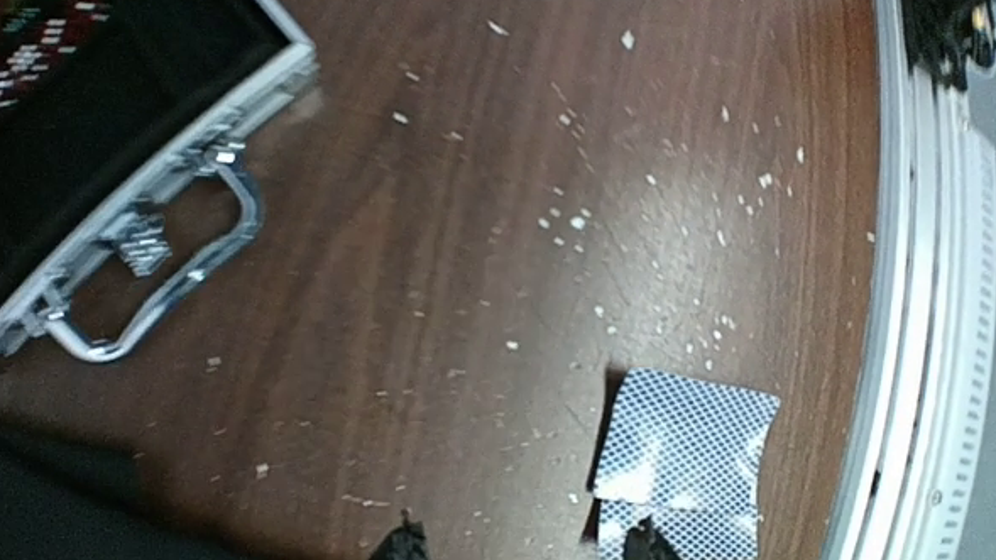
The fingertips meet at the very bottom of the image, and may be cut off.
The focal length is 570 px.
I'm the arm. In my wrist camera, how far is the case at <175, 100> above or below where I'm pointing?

0.063 meters up.

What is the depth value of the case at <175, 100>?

0.199 meters.

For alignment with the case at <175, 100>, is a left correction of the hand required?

Yes.

